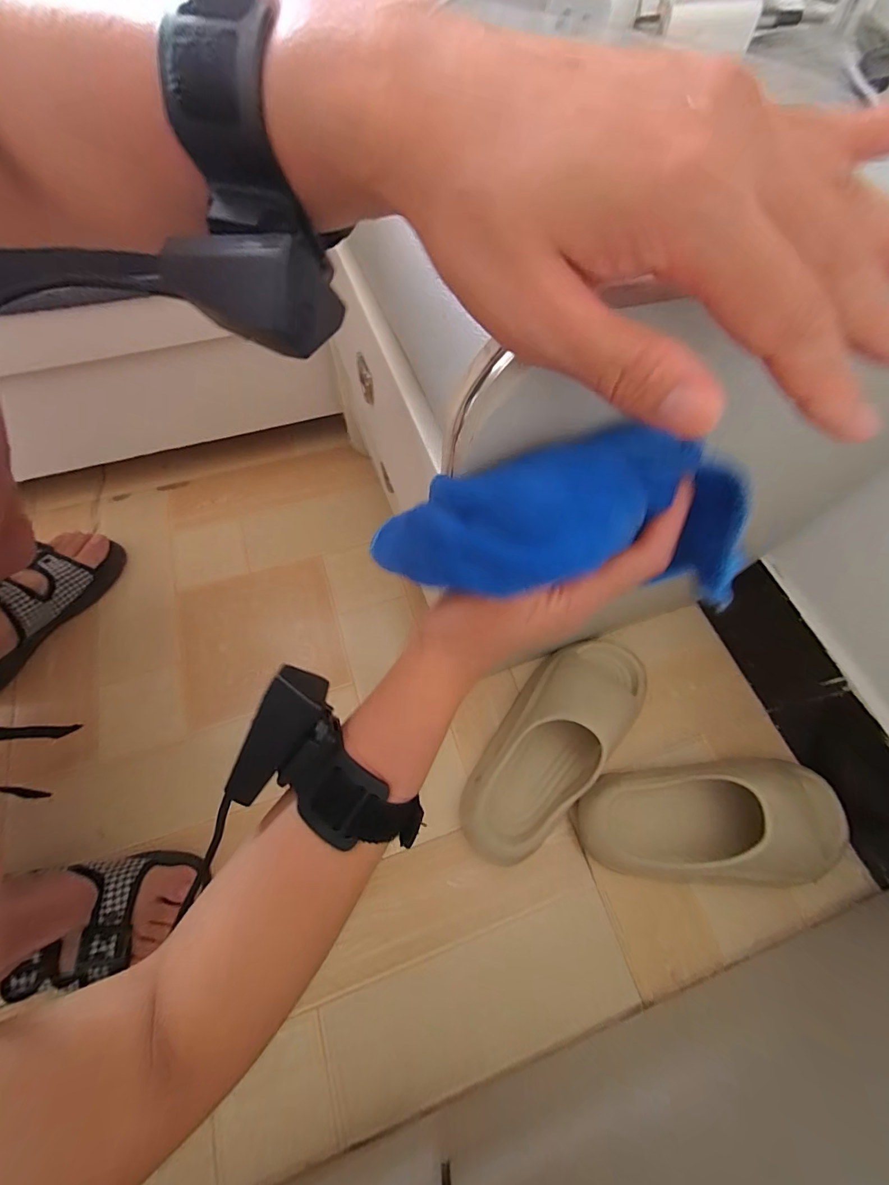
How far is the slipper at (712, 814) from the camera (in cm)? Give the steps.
Edges: (574, 821), (847, 821)
True size parallel to the image plane ≈ 28.6 cm
Apparent size = 847 − 574 = 273 px
Focal length ≈ 430 px
Distance = focal length × true size ÷ apparent size = 430 × 28.6 ÷ 273 = 45.0 cm
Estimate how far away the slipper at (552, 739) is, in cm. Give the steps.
Edges: (617, 643), (478, 855)
True size parallel to the image plane ≈ 28.9 cm
Apparent size = √((617 − 478)² + (855 − 643)²) = 254 px
Distance = focal length × true size ÷ apparent size = 430 × 28.9 ÷ 254 = 48.9 cm
